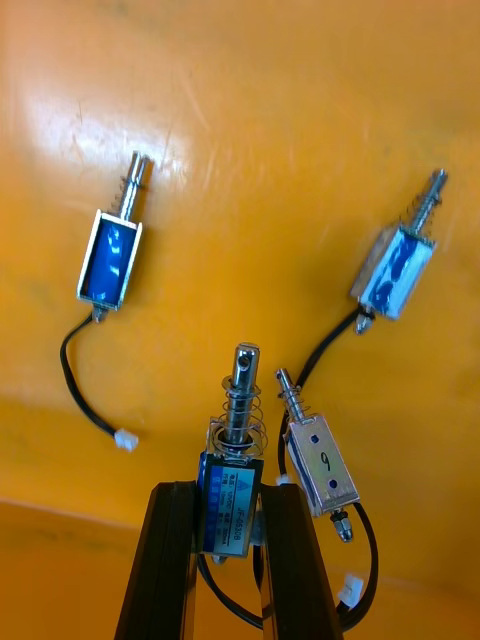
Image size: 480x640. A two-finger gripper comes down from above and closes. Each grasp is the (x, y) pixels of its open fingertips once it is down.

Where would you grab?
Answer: [[348, 227], [438, 278]]

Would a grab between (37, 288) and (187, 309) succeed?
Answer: Yes

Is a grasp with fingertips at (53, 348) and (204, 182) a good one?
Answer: Yes

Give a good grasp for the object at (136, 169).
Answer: [[70, 223], [175, 258]]

